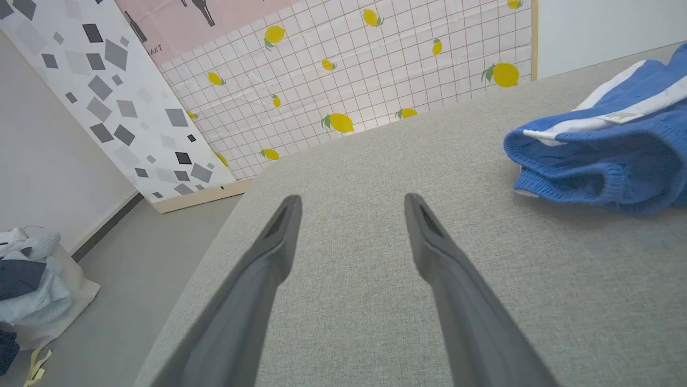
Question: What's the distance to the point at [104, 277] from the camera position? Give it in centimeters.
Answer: About 113.4 cm.

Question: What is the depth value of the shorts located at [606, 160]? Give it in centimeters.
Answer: About 18.0 cm.

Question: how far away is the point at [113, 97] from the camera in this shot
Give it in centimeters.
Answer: About 101.7 cm.

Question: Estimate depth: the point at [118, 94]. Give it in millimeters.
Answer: About 1008 mm.

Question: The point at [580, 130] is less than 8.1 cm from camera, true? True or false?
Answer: False.

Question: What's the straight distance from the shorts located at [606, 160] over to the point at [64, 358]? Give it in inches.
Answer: About 56.8 in.

